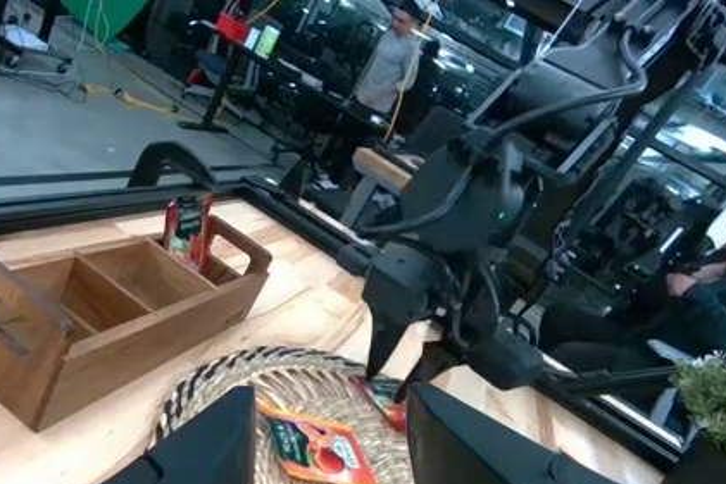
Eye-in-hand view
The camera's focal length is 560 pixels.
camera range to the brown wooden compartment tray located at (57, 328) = 25.8 centimetres.
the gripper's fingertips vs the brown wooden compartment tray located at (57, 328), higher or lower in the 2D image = Lower.
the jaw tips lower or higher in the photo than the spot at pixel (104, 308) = Lower.
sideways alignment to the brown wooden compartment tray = Left: 11.5 centimetres.
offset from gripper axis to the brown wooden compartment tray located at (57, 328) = Left: 11.5 centimetres / down: 3.8 centimetres.
